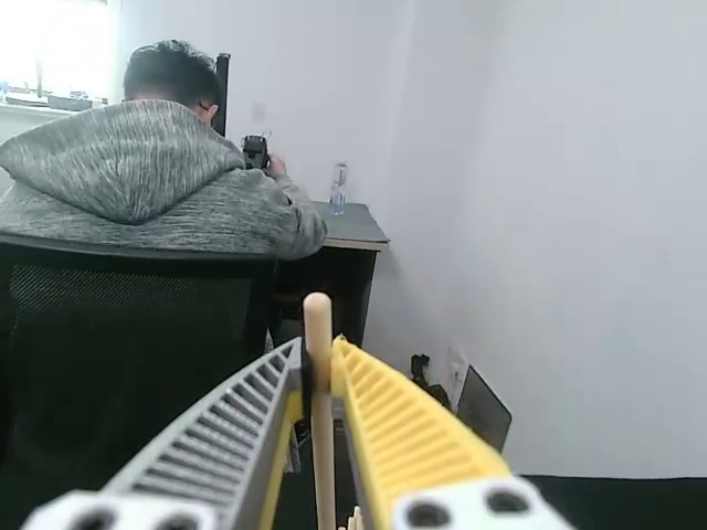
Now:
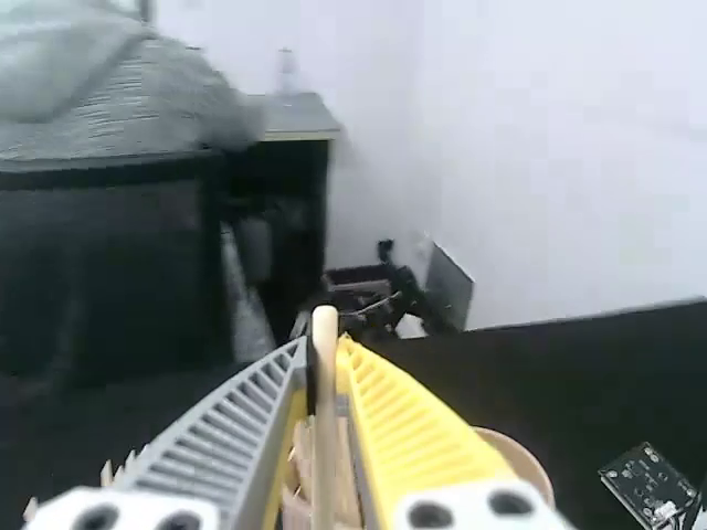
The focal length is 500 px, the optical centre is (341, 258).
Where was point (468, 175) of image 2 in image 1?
[511, 301]
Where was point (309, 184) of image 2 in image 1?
[350, 290]
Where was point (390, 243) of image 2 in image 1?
[426, 359]
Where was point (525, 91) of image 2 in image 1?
[574, 228]
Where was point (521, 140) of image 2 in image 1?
[568, 275]
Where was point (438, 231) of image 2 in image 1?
[473, 352]
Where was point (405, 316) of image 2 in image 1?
hidden
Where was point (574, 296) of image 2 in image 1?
[620, 445]
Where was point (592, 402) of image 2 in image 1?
out of view
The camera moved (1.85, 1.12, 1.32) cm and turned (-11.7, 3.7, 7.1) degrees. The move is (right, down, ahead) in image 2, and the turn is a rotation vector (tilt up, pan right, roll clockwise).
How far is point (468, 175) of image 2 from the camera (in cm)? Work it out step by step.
Same point in image 1: (511, 301)
Lens distortion: small
With the camera's turn undone = (511, 301) rotated by (11.7, -3.7, -7.1) degrees = (474, 180)
Disparity in x = 474 - 468 = 6 px, too small to triangulate
Estimated depth ≈ 131.4 cm
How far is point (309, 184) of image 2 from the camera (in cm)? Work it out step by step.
Same point in image 1: (350, 290)
Lens distortion: small
With the camera's turn undone = (350, 290) rotated by (11.7, -3.7, -7.1) degrees = (315, 188)
Disparity in x = 315 - 309 = 6 px, too small to triangulate
Estimated depth ≈ 169.4 cm
